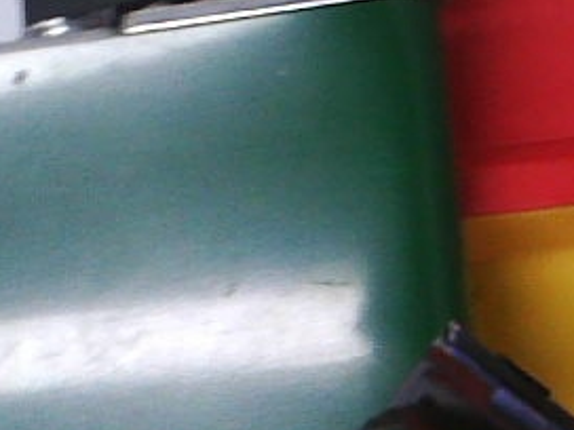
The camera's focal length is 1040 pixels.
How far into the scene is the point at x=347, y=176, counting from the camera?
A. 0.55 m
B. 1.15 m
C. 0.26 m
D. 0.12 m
C. 0.26 m
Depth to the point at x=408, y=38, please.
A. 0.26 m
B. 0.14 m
A. 0.26 m
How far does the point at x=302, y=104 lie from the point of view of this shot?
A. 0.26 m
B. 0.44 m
A. 0.26 m
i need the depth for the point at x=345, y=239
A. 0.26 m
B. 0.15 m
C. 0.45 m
A. 0.26 m
